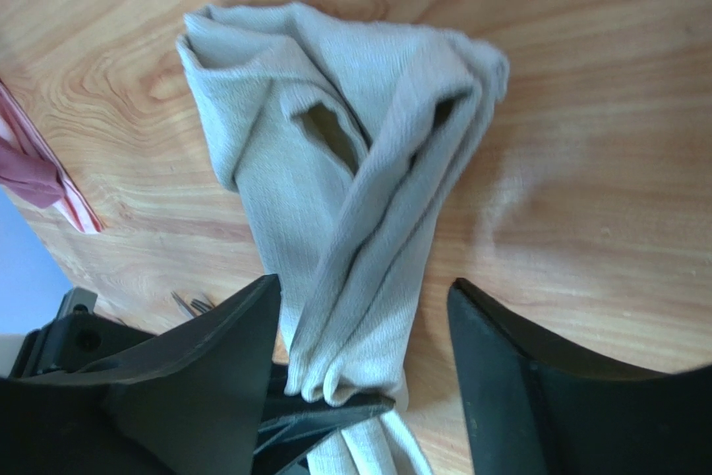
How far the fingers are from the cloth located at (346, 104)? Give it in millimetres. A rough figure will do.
63 mm
